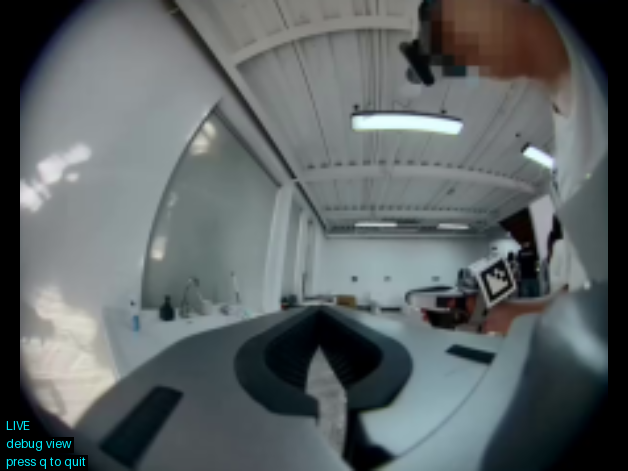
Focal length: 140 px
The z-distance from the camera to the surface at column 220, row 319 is 86 centimeters.
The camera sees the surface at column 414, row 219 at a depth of 391 centimeters.
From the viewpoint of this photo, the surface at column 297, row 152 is 206 centimeters away.
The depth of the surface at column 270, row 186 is 216 centimeters.
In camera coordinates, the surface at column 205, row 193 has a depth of 109 centimeters.
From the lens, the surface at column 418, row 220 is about 389 centimeters away.
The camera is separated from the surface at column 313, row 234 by 385 centimeters.
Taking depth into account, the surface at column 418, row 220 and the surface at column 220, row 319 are 508 centimeters apart.
